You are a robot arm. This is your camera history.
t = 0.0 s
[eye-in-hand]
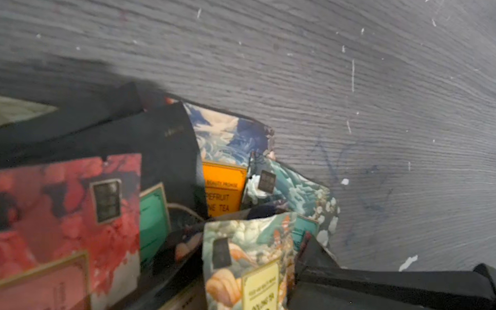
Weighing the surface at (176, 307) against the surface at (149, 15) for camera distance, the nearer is the surface at (176, 307).
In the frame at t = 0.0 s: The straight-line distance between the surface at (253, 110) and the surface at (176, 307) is 87 millimetres.
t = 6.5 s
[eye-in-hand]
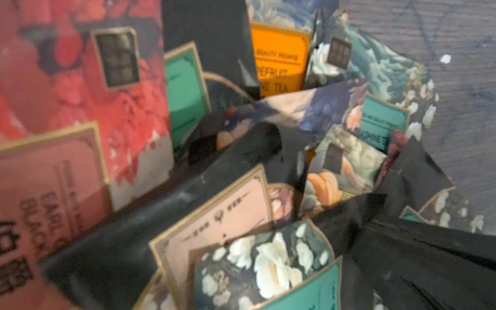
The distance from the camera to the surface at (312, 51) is 121 millimetres.
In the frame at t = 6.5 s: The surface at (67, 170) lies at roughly 62 millimetres from the camera.
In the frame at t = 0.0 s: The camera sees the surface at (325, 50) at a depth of 189 millimetres.
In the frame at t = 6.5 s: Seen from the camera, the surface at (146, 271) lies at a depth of 72 millimetres.
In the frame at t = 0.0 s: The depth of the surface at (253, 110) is 155 millimetres.
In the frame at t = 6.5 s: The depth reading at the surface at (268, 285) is 93 millimetres.
